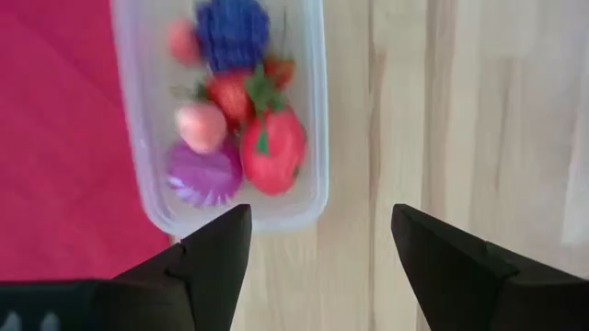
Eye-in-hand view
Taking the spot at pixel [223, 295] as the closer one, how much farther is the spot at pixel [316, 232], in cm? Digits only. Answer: 17.7
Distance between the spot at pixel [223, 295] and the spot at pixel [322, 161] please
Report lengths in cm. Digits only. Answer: 17.3
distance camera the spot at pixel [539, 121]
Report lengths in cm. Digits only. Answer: 25.3
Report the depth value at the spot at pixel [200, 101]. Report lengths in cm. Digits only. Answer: 18.0
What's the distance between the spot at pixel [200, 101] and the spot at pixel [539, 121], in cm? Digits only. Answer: 27.7
